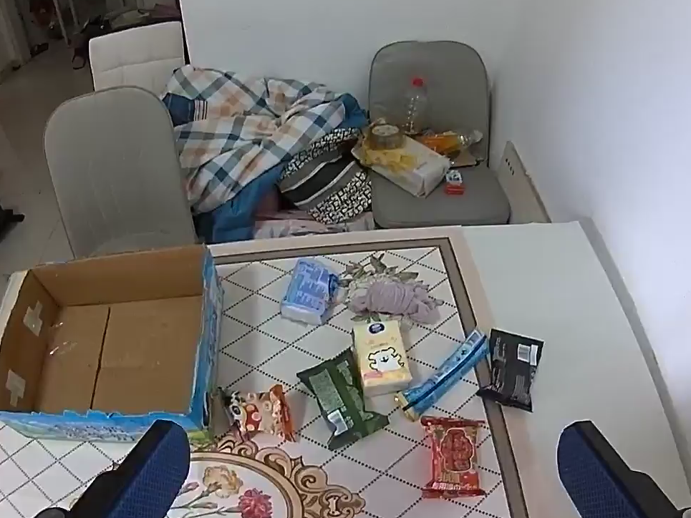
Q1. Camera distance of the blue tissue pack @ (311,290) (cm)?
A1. About 62.5 centimetres.

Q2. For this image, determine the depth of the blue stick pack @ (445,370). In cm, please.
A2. About 57.8 centimetres.

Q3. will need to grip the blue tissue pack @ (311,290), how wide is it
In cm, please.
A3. About 7.2 centimetres.

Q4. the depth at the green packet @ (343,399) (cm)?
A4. About 53.1 centimetres.

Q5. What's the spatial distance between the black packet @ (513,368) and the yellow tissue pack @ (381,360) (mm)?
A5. About 189 millimetres.

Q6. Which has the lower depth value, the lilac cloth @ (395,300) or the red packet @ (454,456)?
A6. The red packet.

